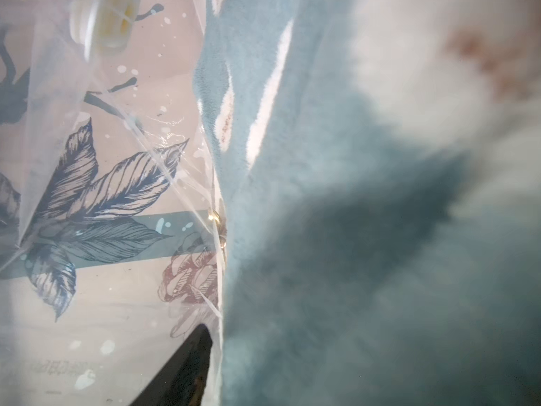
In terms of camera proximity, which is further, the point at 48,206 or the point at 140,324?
the point at 140,324

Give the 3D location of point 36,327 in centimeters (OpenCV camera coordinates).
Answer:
(-40.2, 19.9, 42.8)

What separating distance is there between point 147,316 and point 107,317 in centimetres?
6.8

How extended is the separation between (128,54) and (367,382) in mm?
569

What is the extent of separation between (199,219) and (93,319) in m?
0.25

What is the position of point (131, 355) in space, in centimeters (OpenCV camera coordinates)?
(-27.8, 28.4, 48.9)

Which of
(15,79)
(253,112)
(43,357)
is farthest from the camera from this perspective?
(43,357)

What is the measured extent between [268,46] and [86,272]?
1.679 feet

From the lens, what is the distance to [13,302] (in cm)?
41.4

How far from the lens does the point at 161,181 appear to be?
0.49 meters

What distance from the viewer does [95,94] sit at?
0.43 m

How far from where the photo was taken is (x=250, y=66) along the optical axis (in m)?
0.13

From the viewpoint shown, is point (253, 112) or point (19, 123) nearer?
point (253, 112)

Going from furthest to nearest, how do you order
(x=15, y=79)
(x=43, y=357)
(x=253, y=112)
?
(x=43, y=357) > (x=15, y=79) > (x=253, y=112)

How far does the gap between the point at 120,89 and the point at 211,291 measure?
419mm

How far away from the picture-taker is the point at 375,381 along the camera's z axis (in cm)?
6.7

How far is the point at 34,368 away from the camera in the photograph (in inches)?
16.98

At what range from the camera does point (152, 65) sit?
1.526 ft

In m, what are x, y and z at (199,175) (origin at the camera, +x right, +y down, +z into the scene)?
(-0.152, -0.055, 0.516)

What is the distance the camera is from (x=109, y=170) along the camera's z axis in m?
0.45

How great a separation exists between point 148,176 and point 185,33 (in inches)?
11.10

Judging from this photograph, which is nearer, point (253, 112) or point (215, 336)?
point (253, 112)

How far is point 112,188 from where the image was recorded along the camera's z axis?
0.46 m
